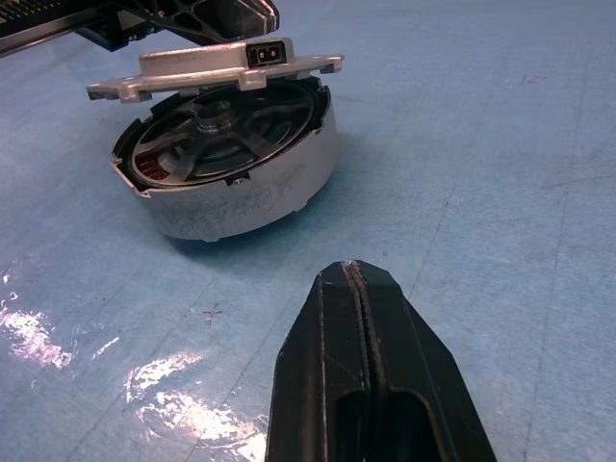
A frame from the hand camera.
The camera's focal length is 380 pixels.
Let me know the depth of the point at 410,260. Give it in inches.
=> It's about 5.3 in away.
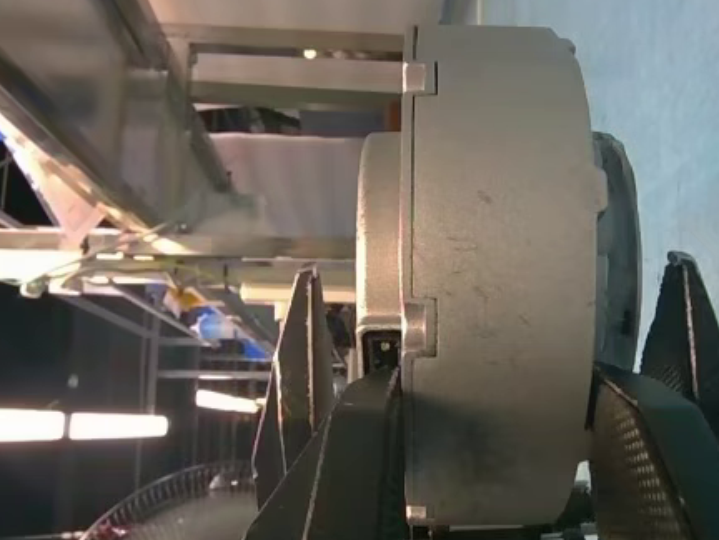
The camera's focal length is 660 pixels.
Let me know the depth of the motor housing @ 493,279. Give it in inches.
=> It's about 3.4 in away.
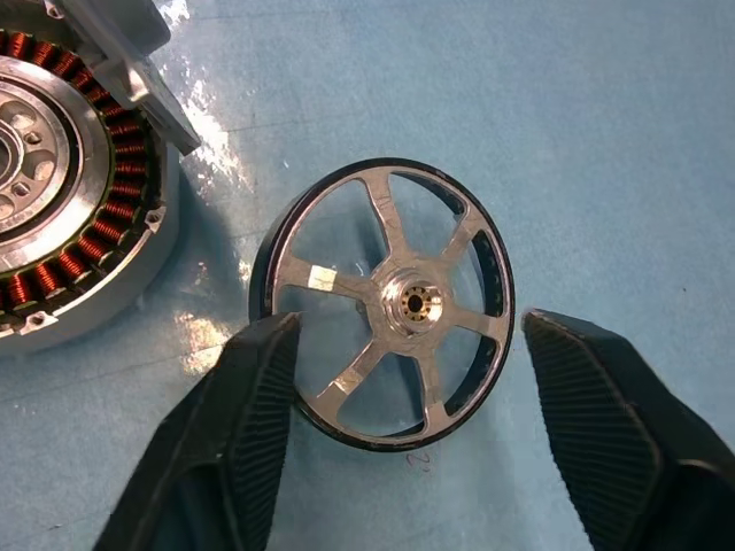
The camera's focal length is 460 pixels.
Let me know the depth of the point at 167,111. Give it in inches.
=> It's about 3.7 in away.
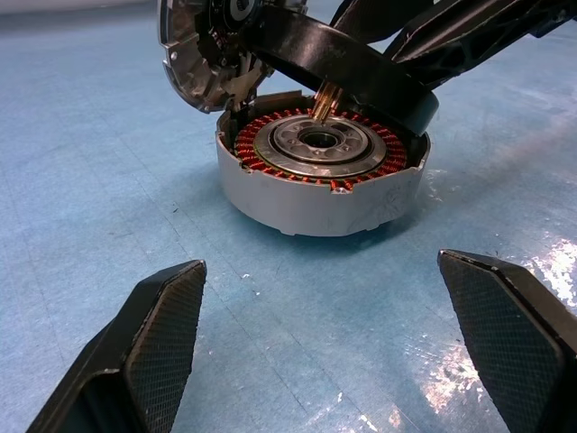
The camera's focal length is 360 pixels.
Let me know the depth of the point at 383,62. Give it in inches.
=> It's about 4.2 in away.
